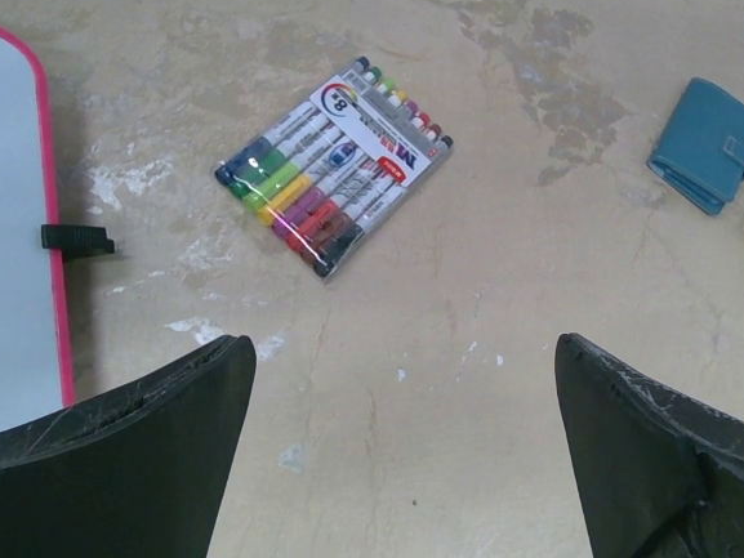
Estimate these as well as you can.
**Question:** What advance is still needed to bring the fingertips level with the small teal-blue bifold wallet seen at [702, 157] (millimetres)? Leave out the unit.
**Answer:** 288

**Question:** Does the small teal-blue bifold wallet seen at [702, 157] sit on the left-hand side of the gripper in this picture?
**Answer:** No

